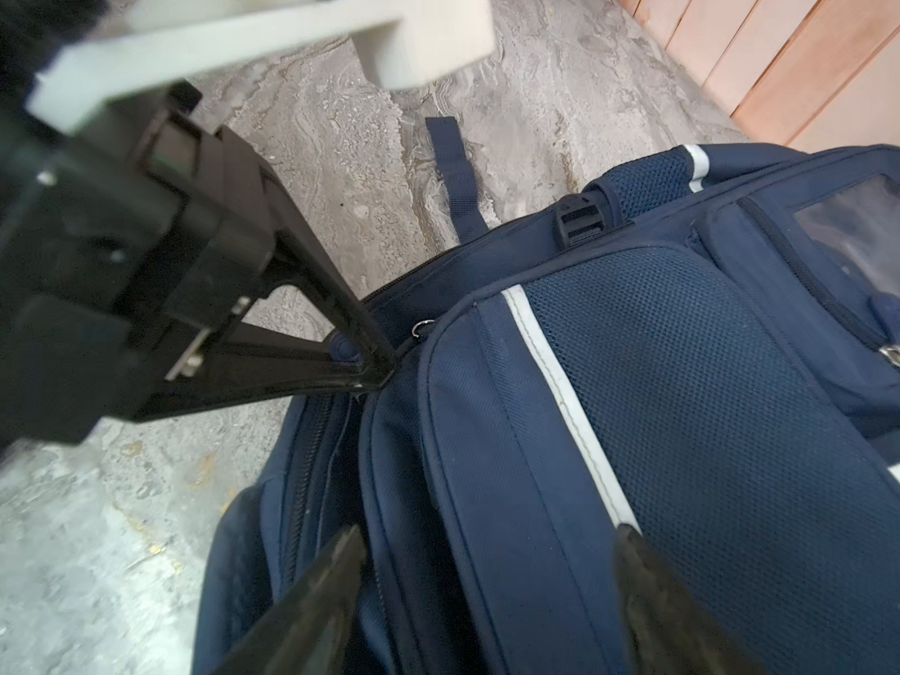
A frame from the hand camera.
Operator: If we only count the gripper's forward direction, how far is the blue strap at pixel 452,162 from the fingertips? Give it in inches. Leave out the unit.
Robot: 10.0
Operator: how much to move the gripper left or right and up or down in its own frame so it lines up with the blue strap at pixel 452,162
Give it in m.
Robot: 0.021 to the left; 0.064 up
